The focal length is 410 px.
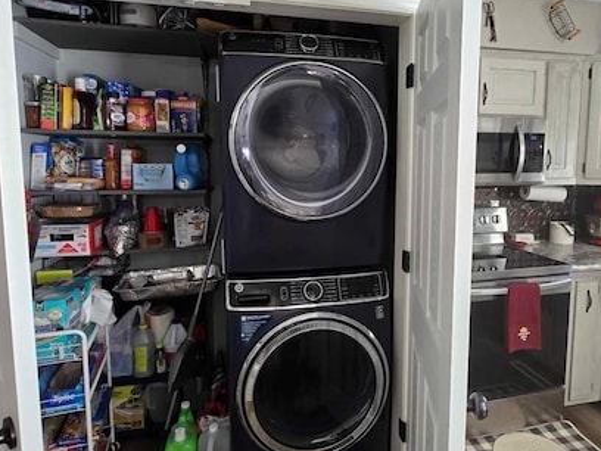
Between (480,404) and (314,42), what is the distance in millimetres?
1348

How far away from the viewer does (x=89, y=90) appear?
2.03m

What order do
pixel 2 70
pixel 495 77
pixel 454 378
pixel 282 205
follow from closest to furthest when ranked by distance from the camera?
1. pixel 2 70
2. pixel 454 378
3. pixel 282 205
4. pixel 495 77

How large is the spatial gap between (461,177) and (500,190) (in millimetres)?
2126

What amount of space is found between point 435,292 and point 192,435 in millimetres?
1422

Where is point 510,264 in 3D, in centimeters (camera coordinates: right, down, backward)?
(116, 21, -218)

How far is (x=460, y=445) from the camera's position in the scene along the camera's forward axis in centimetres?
92

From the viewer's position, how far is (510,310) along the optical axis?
204 centimetres

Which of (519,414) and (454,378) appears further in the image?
(519,414)

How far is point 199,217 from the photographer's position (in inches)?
87.1

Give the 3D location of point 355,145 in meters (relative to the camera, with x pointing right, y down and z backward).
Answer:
(0.23, -0.33, -1.64)

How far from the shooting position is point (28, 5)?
1758 mm

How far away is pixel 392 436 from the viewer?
1860 mm

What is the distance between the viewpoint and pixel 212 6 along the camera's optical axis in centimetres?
141

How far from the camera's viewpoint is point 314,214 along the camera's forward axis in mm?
1632

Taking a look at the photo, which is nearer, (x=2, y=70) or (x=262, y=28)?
(x=2, y=70)

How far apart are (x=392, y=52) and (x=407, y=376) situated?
1.41 m

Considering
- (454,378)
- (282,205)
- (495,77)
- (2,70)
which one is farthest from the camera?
(495,77)

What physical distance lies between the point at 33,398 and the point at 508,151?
8.10 ft

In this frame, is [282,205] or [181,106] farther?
[181,106]

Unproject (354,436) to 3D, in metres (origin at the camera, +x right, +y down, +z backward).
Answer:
(0.24, 0.90, -1.77)

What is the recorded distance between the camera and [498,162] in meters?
2.38

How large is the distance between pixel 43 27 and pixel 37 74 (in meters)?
0.28
